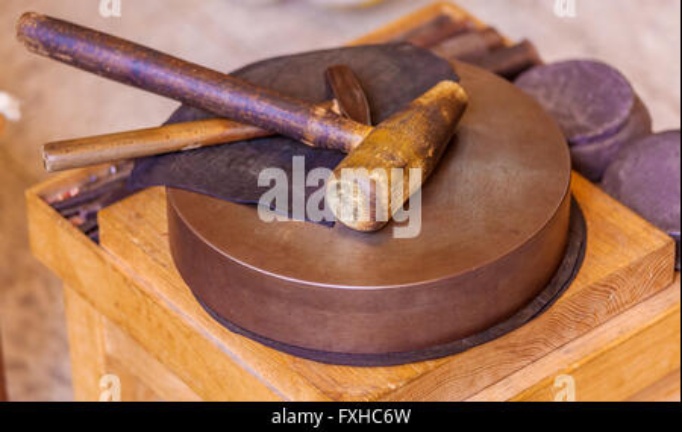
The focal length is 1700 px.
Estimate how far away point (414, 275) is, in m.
1.07
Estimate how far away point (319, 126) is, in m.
1.13
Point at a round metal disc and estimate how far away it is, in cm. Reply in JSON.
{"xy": [384, 270], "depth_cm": 107.1}
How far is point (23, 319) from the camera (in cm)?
162.9
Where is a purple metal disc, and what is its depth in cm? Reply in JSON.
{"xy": [581, 97], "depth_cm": 135.8}
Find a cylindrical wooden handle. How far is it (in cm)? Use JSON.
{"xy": [187, 82], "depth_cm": 114.8}
